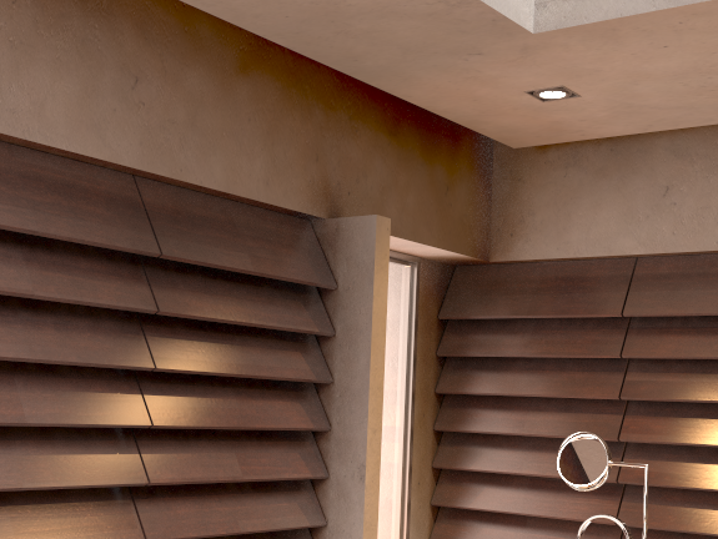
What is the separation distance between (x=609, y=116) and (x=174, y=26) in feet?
6.26

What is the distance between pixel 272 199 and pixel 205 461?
3.47 feet

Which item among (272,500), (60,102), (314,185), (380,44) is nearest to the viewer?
(60,102)

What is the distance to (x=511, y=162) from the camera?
18.5 feet

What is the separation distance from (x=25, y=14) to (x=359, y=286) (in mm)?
1676

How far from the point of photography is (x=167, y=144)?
12.6 feet

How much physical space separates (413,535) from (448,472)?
388 millimetres

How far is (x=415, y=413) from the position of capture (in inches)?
216

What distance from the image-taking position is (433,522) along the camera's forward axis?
5.59 meters

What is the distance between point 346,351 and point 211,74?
120 centimetres

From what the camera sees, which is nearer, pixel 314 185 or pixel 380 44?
pixel 380 44

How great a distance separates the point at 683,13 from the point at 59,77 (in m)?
1.95

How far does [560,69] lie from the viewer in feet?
13.5

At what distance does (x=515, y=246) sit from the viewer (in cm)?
556

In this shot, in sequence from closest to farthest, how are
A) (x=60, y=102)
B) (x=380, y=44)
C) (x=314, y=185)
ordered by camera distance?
(x=60, y=102) < (x=380, y=44) < (x=314, y=185)

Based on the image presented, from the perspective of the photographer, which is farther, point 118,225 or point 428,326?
point 428,326

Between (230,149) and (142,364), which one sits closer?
(142,364)

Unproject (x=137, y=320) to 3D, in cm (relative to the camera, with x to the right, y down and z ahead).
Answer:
(-74, 17, 369)

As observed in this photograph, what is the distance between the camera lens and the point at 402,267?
5.50 m

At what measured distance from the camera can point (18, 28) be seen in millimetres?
3336

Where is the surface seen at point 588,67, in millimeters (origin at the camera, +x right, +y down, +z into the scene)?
(827, -724, 4097)

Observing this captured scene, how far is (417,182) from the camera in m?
5.11

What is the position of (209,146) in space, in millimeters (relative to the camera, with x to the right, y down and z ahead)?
(-540, -441, 3995)
